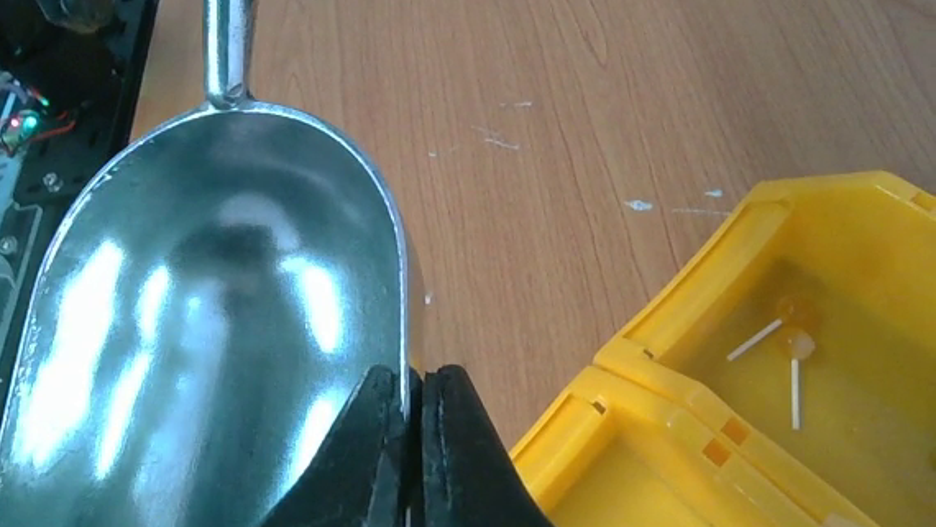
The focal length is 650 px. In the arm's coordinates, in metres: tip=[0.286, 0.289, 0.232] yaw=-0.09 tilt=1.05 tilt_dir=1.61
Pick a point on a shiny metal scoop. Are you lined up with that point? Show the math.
Shiny metal scoop: at (222, 288)
Going straight down, the gripper lands at: (418, 404)
Error right in the picture ~ -0.041 m
Error up in the picture ~ 0.025 m
Picture right, in the arm's axes = (cos(yaw), sin(yaw)) = (cos(-0.09), sin(-0.09)) = (0.996, -0.090)
Picture up, in the arm's axes = (-sin(yaw), cos(yaw)) = (0.090, 0.996)
Move = error right * picture right + error up * picture up = -0.041 * (0.996, -0.090) + 0.025 * (0.090, 0.996) = (-0.039, 0.029) m
Target = tip + move = (0.286, 0.289) + (-0.039, 0.029) = (0.247, 0.318) m
Distance to move = sqrt((-0.039)**2 + 0.029**2) = 0.049 m
Lined up (within 0.02 m)? 0.049 >= 0.02, so no
